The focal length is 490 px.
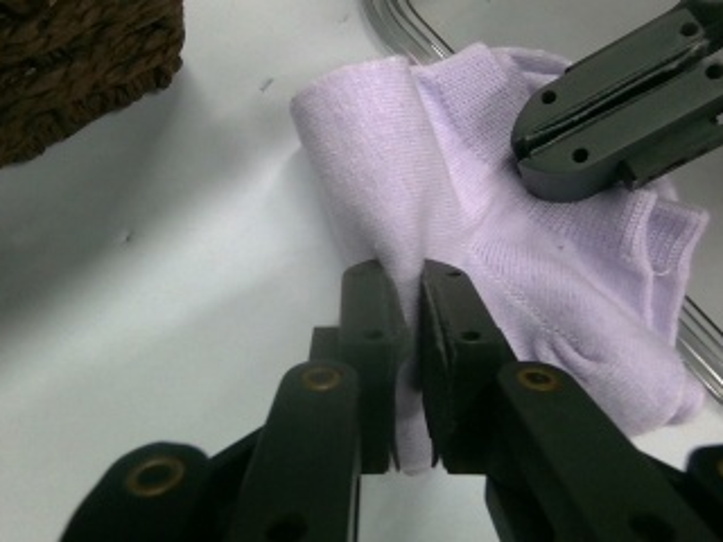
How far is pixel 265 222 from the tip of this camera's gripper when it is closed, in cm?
3.7

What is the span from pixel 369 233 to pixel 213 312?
41mm

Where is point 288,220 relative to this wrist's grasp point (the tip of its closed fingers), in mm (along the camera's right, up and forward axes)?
(-26, 20, 4)

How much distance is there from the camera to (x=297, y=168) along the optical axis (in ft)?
0.40

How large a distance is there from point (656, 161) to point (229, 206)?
0.09 m

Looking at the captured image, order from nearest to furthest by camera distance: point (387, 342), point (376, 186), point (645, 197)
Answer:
point (387, 342) → point (376, 186) → point (645, 197)

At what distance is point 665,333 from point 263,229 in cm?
9.3

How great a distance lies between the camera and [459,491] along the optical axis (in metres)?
0.11

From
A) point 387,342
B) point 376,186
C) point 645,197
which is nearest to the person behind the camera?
point 387,342

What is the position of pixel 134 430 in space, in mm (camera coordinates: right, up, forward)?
(-45, -31, 95)

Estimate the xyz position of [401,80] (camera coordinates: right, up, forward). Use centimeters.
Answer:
(0.7, 3.5, 9.0)

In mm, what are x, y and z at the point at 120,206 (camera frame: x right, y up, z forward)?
(-53, 14, 107)

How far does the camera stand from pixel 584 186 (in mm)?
108

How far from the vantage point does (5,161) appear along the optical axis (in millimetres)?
98

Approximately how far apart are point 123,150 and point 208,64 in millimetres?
33

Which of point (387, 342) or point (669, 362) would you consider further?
point (669, 362)

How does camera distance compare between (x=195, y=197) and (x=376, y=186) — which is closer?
(x=376, y=186)

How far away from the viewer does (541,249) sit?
103 millimetres

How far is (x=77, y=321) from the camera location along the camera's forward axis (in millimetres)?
98

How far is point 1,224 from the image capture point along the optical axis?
0.325 feet

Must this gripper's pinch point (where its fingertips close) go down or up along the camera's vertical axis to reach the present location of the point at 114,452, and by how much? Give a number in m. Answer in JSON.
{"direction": "down", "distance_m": 0.028}

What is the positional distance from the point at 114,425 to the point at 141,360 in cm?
1.3

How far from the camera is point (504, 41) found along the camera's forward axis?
15.8 cm

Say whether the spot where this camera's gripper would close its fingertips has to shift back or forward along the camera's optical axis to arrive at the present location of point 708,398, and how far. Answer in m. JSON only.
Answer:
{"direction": "forward", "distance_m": 0.020}

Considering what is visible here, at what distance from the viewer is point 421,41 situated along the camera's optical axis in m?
0.14

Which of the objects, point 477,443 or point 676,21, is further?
point 676,21
